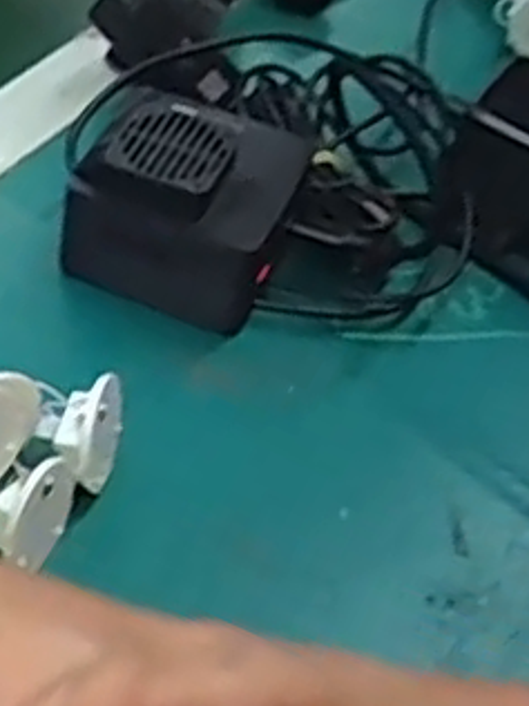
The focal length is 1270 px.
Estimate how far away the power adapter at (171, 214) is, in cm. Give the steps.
Opposite edges: (73, 166), (283, 240)
Physical span ≈ 8.4 cm
Span in the image = √((283 − 73)² + (240 − 166)²) = 223 px
Distance from the camera = focal length × physical span ÷ span in the image = 1270 × 8.4 ÷ 223 = 47.8 cm
